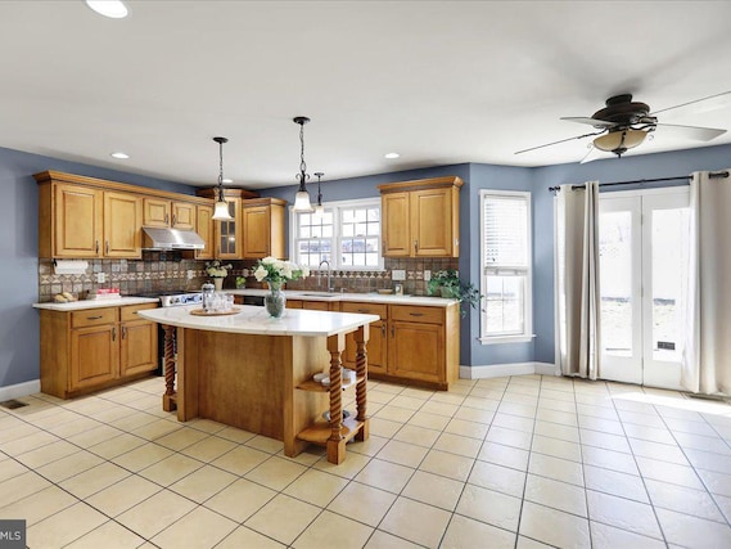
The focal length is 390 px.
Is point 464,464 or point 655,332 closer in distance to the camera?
point 464,464

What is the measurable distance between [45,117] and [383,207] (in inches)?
134

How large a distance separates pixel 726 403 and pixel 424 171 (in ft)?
12.8

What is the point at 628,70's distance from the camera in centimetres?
246

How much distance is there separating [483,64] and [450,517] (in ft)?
8.49

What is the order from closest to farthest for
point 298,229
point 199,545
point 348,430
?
point 199,545 < point 348,430 < point 298,229

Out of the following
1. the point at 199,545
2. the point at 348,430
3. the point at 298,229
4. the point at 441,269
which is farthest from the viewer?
the point at 298,229

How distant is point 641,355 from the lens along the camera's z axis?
4472mm

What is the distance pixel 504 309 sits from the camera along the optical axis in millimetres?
4832

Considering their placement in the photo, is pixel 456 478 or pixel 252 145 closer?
pixel 456 478

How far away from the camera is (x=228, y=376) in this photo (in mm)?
3257

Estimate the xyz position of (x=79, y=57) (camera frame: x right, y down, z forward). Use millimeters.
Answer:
(-1621, -1228, 2131)

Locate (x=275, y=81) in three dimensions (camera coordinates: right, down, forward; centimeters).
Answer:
(-59, -126, 251)

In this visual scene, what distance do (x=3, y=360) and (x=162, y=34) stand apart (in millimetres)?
3786

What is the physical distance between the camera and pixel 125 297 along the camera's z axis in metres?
4.66

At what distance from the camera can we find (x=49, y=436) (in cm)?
298

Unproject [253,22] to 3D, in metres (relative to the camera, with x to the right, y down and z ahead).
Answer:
(-0.55, -1.23, 1.88)

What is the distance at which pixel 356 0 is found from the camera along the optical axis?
1742 millimetres

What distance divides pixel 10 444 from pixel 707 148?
6.82m

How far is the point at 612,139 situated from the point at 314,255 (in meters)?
3.93

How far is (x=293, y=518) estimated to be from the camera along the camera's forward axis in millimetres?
2090

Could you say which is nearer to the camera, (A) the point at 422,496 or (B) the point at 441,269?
(A) the point at 422,496

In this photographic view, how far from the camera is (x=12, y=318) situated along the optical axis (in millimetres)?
3805
